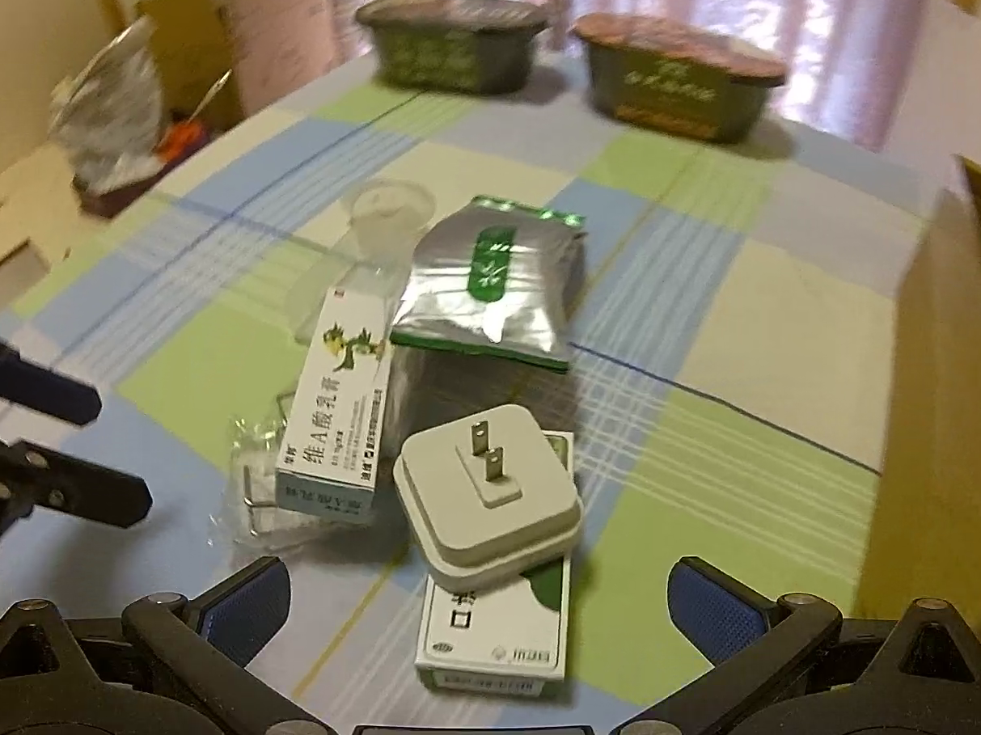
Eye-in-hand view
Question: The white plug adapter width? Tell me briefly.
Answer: The breadth of the white plug adapter is about 61 millimeters.

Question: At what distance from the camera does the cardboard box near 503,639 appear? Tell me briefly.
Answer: Relative to the camera, the cardboard box near 503,639 sits at a depth of 212 millimeters.

